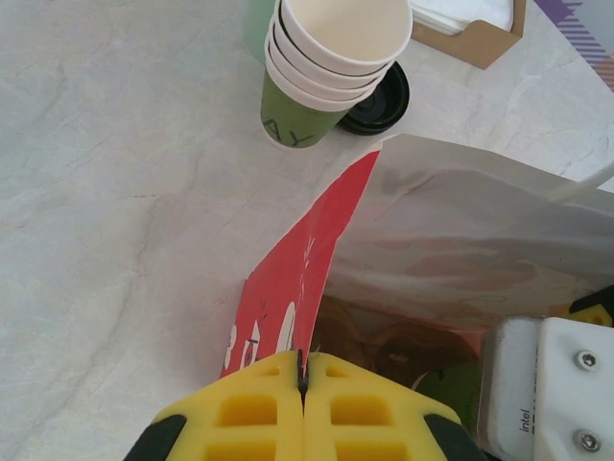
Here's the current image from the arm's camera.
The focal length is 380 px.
> how far is the black lid from the camera along each axis (x right, y down, z forward)? give three numbers in m.
(0.084, -0.127, 0.392)
> Estimate the position of the green paper cup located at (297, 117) with respect to the gripper's fingertips: three numbers x, y, z in m, camera axes x right, y down, z forward.
(-0.004, -0.126, 0.209)
